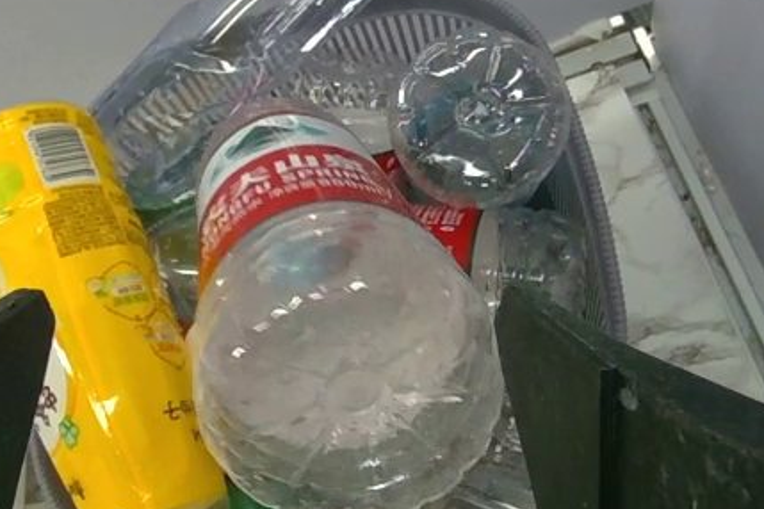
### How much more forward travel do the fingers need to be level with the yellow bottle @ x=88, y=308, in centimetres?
6.6 centimetres

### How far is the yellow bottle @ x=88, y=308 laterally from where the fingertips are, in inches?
left: 2.7 inches

